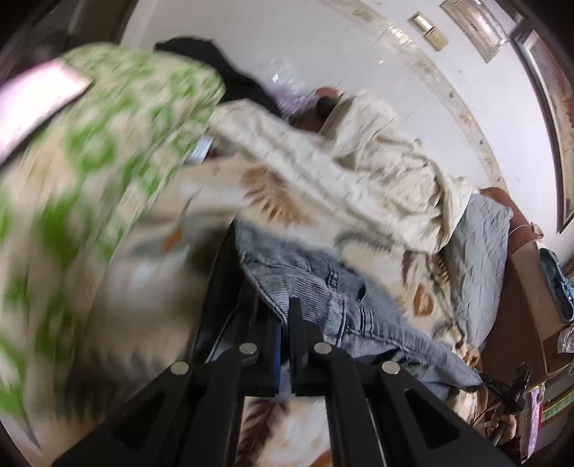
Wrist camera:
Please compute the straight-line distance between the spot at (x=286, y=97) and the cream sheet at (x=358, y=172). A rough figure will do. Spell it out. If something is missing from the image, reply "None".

Twenty-eight centimetres

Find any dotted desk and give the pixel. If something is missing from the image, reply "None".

None

